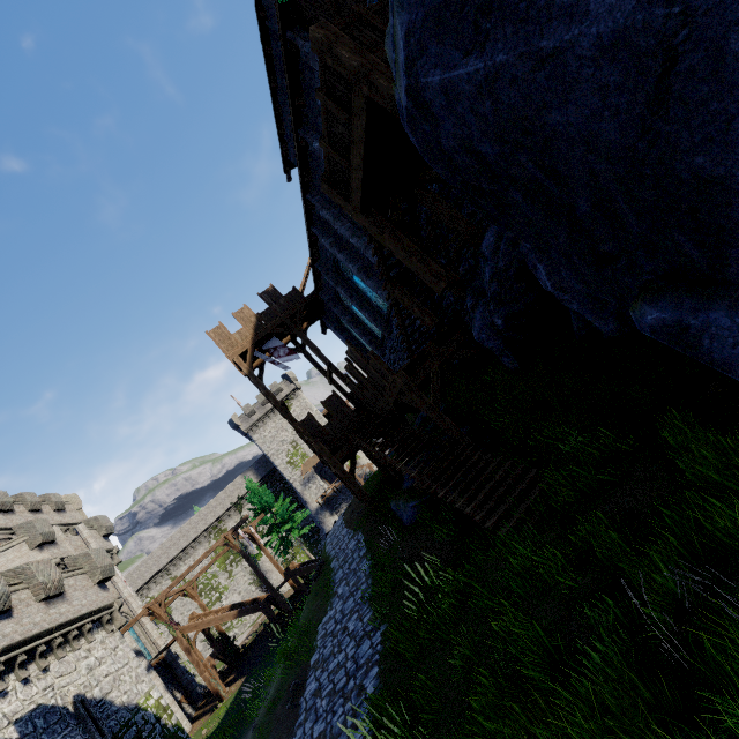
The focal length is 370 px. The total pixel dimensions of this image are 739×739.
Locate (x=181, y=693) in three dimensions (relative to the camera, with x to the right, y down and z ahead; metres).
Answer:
(-13.43, 23.17, 26.44)

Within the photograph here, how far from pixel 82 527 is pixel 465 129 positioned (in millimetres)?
39293

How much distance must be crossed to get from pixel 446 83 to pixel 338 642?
40.2ft

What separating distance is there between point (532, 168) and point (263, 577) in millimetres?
29648

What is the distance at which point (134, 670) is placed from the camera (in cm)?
1872

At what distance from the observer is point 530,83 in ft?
7.95

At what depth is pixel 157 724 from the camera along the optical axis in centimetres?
1750

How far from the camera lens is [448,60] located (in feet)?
8.79

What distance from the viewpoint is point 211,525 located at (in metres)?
51.8

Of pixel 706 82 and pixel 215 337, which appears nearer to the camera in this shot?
pixel 706 82

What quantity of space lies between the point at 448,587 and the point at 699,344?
6.65 m

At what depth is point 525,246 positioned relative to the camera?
7504mm

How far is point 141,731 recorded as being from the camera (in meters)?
16.5

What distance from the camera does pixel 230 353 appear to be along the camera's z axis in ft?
72.1

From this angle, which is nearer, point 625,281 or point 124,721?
point 625,281

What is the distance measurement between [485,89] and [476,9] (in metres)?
0.43

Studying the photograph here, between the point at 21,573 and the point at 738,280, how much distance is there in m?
25.1

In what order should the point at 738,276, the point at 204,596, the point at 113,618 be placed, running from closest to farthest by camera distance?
the point at 738,276 → the point at 113,618 → the point at 204,596

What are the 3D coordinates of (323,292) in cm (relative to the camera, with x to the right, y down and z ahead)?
(-293, -493, 2372)

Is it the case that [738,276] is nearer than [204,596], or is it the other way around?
[738,276]

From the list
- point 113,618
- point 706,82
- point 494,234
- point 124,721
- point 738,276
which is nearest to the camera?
point 706,82

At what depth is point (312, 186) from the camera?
16.2 m

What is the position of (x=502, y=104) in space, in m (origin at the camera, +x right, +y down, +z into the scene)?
(0.96, -1.90, 2.65)
